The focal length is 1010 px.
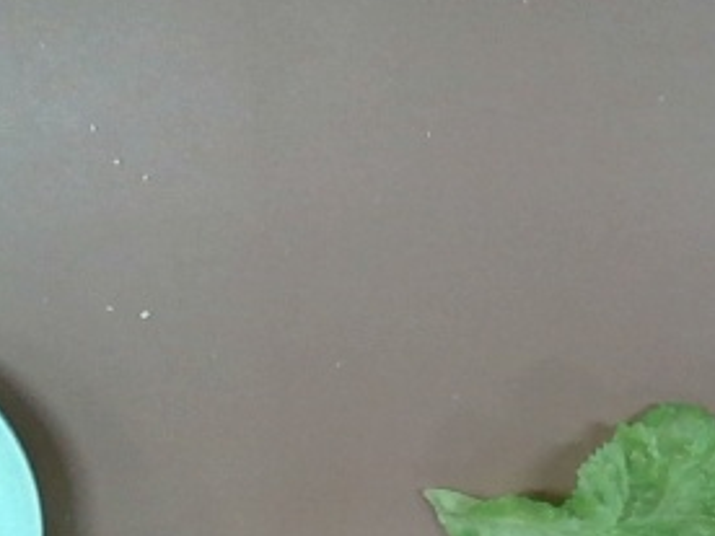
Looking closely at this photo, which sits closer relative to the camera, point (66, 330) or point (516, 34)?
point (516, 34)

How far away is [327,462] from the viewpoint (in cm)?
51.4

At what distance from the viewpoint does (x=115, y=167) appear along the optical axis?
0.514m

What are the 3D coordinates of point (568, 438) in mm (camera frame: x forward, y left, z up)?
(499, -107, -87)

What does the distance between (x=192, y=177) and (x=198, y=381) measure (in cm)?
10.3

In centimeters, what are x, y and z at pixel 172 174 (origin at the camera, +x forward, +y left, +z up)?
(51.1, 9.1, 4.6)

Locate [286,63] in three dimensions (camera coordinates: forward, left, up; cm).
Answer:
(50.0, 3.4, 9.9)

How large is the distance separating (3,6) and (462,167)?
238mm

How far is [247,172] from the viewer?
0.506m

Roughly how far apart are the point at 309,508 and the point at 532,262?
0.171 meters

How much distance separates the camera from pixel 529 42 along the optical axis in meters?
0.485

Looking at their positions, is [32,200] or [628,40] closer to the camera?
[628,40]

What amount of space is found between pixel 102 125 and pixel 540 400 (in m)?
0.257

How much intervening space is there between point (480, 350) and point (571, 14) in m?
0.170

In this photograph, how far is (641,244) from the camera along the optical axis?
1.595ft

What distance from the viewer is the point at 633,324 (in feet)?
1.608

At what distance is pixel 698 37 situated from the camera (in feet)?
1.558

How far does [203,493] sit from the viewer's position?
523 millimetres

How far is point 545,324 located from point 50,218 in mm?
253

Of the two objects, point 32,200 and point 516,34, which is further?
point 32,200

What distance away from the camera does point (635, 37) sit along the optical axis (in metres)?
0.478
